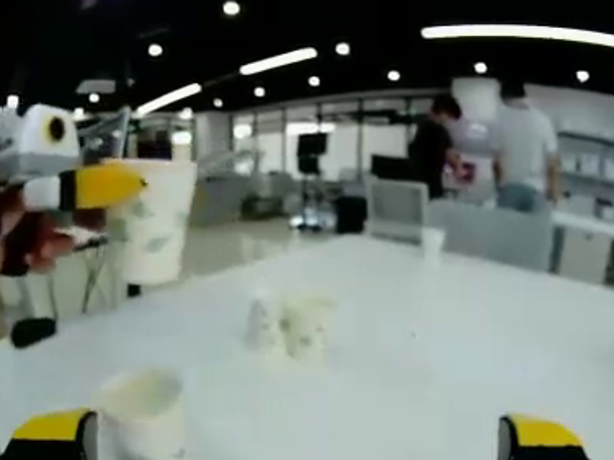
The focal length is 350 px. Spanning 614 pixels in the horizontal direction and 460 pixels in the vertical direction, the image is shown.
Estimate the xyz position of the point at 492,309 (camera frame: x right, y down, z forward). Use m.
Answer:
(0.393, 0.157, 0.641)

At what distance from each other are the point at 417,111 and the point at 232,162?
331.6 cm

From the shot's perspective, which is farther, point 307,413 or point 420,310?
point 420,310

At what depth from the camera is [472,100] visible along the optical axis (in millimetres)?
4478

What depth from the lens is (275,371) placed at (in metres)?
0.44

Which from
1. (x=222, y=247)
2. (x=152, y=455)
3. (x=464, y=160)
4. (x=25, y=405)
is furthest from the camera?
(x=222, y=247)

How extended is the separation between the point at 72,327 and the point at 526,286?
105.6cm

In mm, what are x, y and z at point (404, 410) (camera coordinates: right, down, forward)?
(117, 209, 355)

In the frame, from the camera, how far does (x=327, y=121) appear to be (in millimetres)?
6073

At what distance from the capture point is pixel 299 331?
0.46m

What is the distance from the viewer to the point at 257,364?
0.45 m

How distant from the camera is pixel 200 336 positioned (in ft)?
1.73

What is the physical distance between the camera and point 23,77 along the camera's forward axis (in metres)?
3.43

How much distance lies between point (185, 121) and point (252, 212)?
2102 mm

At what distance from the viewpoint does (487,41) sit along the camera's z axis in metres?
3.75

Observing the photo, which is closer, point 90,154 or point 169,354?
point 169,354

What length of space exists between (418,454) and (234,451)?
18.8 centimetres

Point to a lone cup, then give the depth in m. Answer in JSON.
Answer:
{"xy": [142, 421], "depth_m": 0.201}
